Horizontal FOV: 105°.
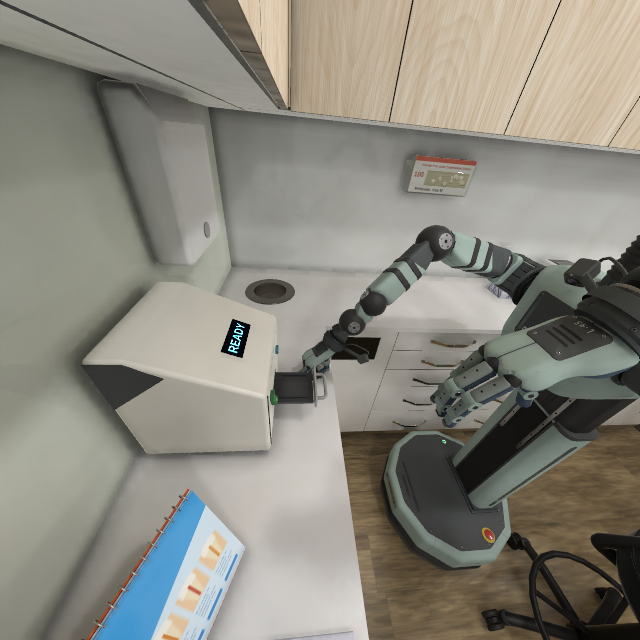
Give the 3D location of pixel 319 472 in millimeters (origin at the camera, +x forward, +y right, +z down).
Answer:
(512, -1, 319)

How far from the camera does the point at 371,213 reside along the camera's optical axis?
44.14 inches

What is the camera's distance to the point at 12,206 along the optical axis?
10.93 inches

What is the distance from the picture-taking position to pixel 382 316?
990 millimetres

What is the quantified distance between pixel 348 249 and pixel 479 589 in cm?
158.6

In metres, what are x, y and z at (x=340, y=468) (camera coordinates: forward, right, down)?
(0.521, 0.044, 0.317)

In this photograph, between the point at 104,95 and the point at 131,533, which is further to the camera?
the point at 131,533

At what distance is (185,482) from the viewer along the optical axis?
1.568ft

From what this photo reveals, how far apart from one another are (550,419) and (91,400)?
3.670 ft

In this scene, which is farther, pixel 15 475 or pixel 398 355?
pixel 398 355

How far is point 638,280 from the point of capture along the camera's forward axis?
0.182m

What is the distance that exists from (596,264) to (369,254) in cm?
103.2

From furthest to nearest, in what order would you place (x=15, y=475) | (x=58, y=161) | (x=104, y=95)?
(x=104, y=95)
(x=58, y=161)
(x=15, y=475)

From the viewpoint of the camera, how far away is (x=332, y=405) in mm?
642

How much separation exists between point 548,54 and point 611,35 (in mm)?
153

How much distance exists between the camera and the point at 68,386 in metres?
0.352

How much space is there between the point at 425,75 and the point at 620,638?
1766mm

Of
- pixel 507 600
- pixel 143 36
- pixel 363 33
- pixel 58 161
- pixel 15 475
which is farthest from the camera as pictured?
pixel 507 600

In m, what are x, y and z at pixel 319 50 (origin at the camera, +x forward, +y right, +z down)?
(0.606, -0.001, -0.669)

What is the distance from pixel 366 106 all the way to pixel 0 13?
720 mm

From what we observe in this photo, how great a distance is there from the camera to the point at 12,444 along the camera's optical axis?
28.3cm

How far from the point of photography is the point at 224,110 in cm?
87.3
